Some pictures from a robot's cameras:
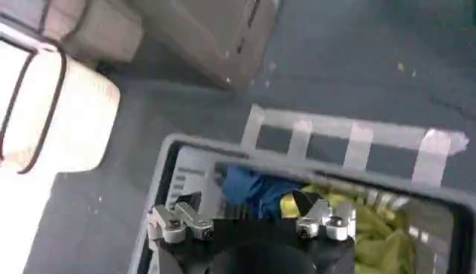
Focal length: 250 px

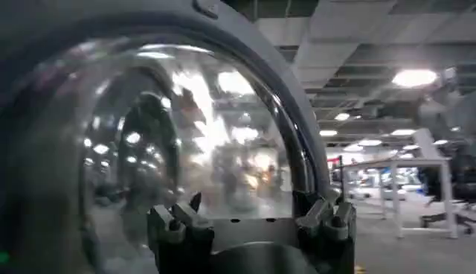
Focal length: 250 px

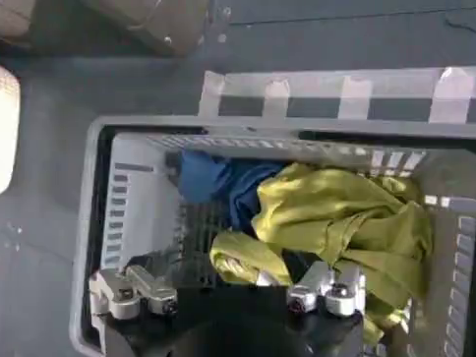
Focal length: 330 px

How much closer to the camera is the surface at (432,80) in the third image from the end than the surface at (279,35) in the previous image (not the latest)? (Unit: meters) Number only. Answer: 4.713
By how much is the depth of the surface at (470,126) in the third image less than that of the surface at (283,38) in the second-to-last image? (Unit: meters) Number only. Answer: 5.009
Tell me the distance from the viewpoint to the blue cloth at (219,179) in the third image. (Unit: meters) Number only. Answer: 0.519
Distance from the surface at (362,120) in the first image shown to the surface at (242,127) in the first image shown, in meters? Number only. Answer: 0.308
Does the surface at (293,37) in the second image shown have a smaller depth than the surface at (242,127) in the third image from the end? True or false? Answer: false
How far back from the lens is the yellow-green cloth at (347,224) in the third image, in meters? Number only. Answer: 0.426
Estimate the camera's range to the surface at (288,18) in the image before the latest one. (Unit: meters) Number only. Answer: 4.791
